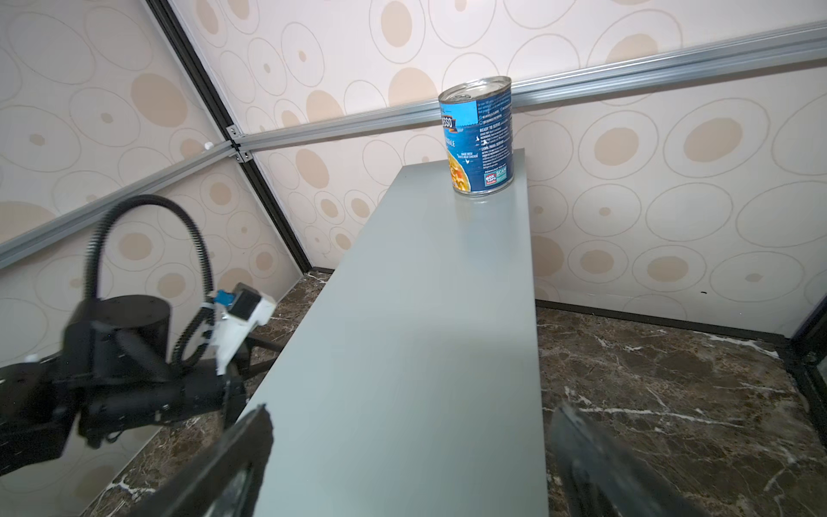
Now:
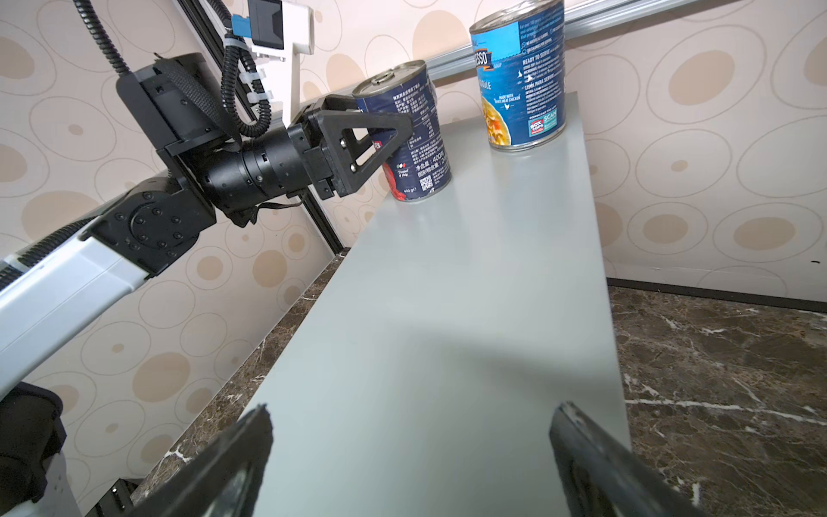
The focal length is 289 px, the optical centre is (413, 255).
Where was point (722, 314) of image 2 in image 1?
[640, 334]
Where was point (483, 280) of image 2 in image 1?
[446, 305]
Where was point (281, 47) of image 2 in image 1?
moved
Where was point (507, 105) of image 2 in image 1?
[467, 160]
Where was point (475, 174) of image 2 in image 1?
[440, 210]
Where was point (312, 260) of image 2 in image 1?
[280, 279]
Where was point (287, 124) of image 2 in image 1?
moved
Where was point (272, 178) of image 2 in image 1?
moved
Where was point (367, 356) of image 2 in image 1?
[350, 367]
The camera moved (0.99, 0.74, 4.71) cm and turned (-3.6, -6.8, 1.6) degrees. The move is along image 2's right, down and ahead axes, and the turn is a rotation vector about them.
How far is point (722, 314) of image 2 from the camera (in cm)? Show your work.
Match in image 1: (640, 334)
Lens distortion: small
Without the rotation = (640, 334) rotated by (3.6, 6.8, -1.6) degrees = (699, 315)
Parallax in x = 699 - 722 = -23 px
Pixels from centre = 699 - 413 = 286 px
Depth = (focal length · move right - pixels from centre · move ahead) / parallax = (289 · 0.99 - 286 · 4.71) / (-23) = (286.11 - 1347.06) / (-23) = -1060.95 / (-23) = 46.1 cm
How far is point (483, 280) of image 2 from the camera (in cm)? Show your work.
Match in image 1: (446, 305)
Lens distortion: small
Without the rotation = (446, 305) rotated by (3.6, 6.8, -1.6) degrees = (482, 286)
Parallax in y = 286 - 280 = 6 px, too small to triangulate
Depth by eye ≈ 19.8 cm
